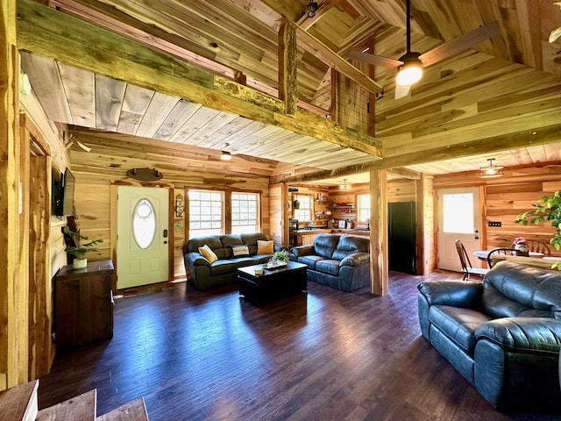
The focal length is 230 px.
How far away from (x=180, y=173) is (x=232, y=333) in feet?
12.7

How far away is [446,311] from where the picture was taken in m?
2.41

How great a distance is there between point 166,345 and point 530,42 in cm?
501

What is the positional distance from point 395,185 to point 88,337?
22.1 ft

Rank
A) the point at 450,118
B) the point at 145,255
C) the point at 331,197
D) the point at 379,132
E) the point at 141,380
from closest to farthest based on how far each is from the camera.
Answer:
the point at 141,380 → the point at 450,118 → the point at 379,132 → the point at 145,255 → the point at 331,197

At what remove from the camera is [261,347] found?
2.58 meters

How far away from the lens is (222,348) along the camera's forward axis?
2572mm

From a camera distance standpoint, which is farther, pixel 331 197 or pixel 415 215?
pixel 331 197

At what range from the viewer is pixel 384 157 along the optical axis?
4.05 m

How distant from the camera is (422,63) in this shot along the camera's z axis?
2.27 meters

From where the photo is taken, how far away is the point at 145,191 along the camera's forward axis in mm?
4922

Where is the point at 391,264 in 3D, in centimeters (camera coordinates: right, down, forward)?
(293, 142, 608)

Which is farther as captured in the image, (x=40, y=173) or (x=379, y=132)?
(x=379, y=132)

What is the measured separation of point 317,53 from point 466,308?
3463 millimetres

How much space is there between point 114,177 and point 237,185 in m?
2.78

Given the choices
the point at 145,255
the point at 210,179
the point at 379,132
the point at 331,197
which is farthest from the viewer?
the point at 331,197

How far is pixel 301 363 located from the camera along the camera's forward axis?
2311mm

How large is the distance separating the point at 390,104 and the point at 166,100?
3557mm

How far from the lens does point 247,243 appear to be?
5.90 metres

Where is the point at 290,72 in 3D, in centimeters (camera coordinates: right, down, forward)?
(11, -150, 250)

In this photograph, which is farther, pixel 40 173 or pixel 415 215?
pixel 415 215

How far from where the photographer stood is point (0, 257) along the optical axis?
46.6 inches

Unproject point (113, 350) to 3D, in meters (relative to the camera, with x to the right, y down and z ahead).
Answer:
(-1.85, 1.55, 2.55)
